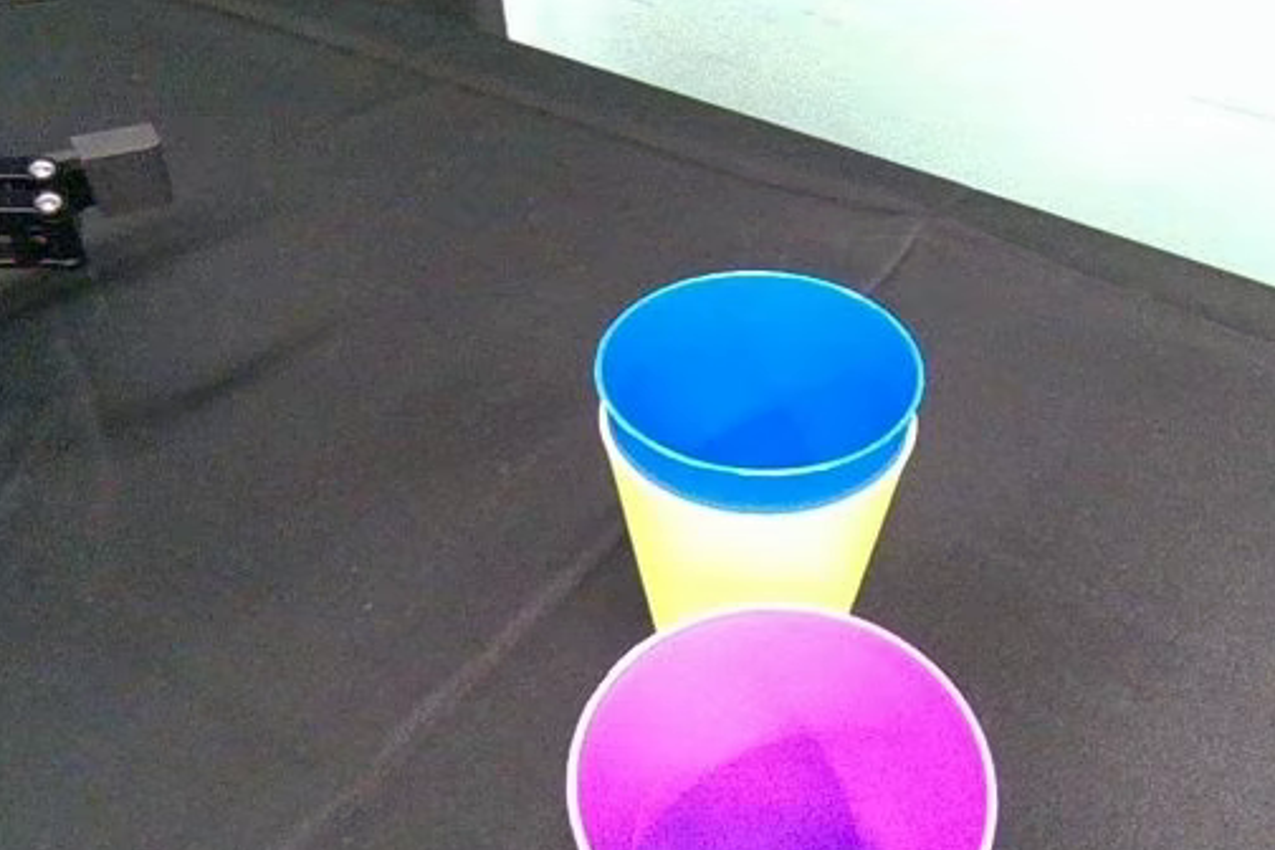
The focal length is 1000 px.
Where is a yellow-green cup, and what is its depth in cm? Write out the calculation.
Location: (747, 557)
Edge pixels: (608, 458), (915, 429)
Apparent size = √((915 - 608)² + (458 - 429)²) = 308 px
True size ≈ 5.8 cm
Distance from the camera = focal length × true size / apparent size = 1000 × 5.8 / 308 = 18.8 cm
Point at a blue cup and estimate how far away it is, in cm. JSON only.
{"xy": [757, 385], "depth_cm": 22.7}
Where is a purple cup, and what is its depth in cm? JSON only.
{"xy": [777, 818], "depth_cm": 20.4}
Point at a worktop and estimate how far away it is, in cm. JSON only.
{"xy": [244, 615], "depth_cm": 27.2}
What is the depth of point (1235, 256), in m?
0.623
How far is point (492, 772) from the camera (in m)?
0.240
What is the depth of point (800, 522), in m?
0.186
